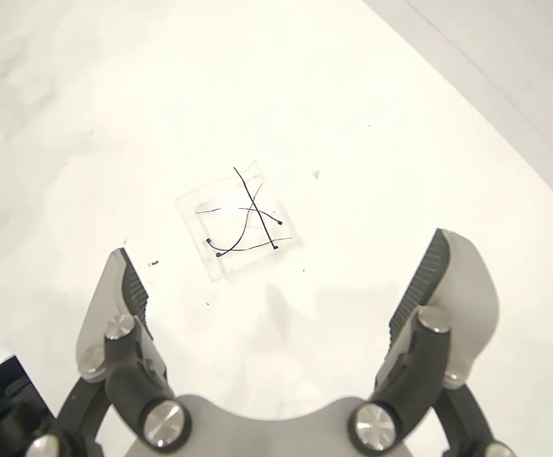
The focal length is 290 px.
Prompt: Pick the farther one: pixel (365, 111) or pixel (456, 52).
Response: pixel (456, 52)

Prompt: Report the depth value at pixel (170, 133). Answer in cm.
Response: 32.9

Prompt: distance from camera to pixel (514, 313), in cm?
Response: 28.5

